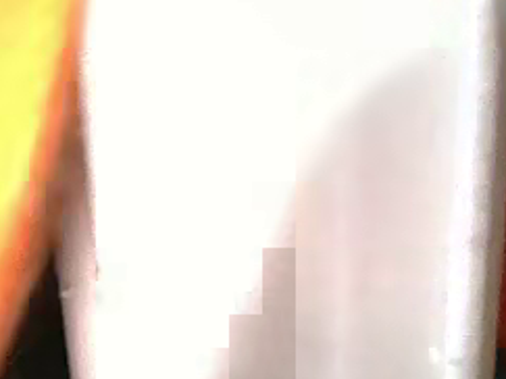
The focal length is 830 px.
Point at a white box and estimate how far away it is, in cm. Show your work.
Pixel: (298, 302)
Edges: (63, 297), (493, 320)
Size in pixels = sqrt((493 - 63)**2 + (320 - 297)**2) = 431 px
Actual size ~ 3.1 cm
Distance from the camera = focal length * actual size / size in pixels = 830 * 3.1 / 431 = 6.0 cm
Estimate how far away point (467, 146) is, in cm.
5.6
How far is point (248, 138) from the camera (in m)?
0.057
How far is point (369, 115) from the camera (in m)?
0.056
